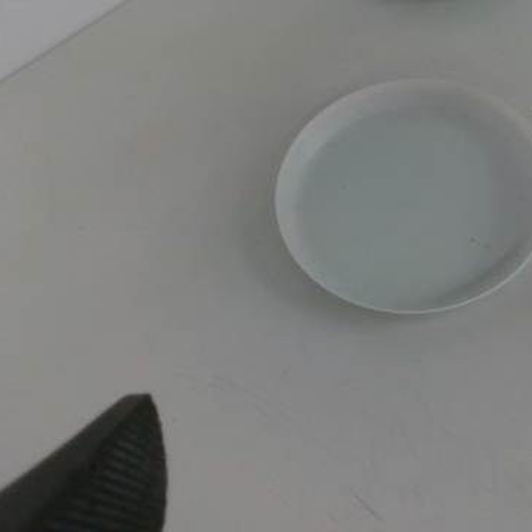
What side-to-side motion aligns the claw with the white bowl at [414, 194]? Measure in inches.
1.7 in right, roughly.
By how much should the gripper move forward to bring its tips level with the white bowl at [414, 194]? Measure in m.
0.362 m.
